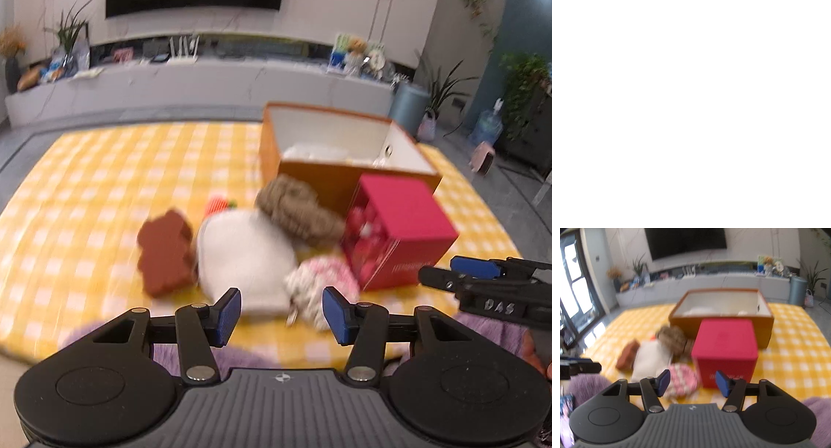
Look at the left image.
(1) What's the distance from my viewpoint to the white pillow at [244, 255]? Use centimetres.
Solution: About 32.4 centimetres from the camera.
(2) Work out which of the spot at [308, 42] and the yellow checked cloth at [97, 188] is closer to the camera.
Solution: That's the yellow checked cloth at [97, 188].
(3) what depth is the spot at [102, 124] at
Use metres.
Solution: That's 1.432 metres.
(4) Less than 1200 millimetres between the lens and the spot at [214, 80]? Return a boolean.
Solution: False
